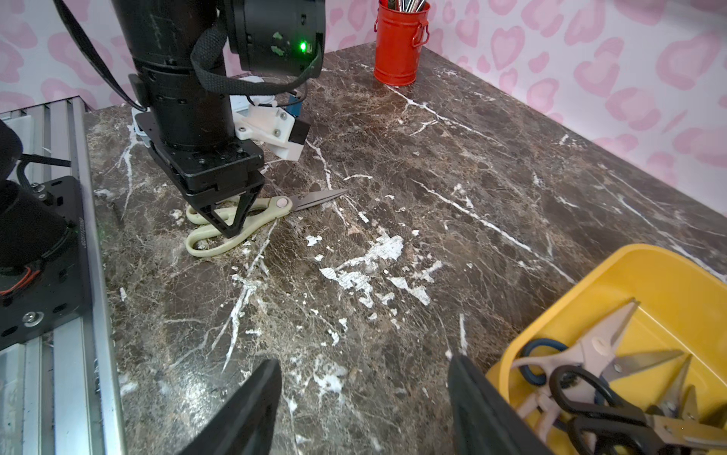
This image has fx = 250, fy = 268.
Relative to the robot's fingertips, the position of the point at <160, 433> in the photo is lower.
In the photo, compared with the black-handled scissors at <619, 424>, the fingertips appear higher.
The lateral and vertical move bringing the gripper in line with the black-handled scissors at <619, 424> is 0.18 m right and 0.11 m down.
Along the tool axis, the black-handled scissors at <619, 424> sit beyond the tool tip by 0.04 m.
